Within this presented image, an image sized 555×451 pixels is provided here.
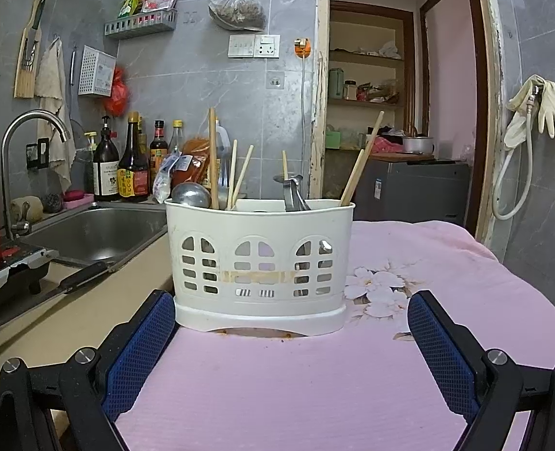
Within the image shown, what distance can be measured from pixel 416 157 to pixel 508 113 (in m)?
0.535

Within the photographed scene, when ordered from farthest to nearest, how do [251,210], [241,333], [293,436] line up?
[251,210] → [241,333] → [293,436]

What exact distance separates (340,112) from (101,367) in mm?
2329

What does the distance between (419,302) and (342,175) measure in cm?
224.9

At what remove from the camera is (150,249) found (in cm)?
47.2

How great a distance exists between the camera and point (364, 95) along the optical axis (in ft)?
6.766

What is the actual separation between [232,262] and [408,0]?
2.570 m

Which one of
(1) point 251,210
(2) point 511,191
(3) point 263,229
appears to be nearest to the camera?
(3) point 263,229

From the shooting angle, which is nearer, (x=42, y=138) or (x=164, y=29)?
(x=42, y=138)

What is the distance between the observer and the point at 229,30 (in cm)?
83.4

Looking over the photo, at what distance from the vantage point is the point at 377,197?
4.616 feet

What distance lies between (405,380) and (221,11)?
100.1cm

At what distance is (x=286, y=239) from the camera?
10.18 inches

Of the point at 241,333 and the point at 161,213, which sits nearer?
the point at 241,333

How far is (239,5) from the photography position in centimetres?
73.5

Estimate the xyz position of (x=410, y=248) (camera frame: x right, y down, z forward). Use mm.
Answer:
(248, 44, 513)

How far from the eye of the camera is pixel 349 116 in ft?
7.033

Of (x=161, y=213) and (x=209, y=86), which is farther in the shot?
(x=209, y=86)

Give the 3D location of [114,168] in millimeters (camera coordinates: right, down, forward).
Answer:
(-493, -164, 785)

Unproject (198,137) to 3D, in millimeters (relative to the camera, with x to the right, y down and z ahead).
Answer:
(-261, -286, 917)

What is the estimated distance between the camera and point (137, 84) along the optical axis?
2.969ft

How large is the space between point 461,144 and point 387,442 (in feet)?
5.505

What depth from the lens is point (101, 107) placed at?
84.8 centimetres
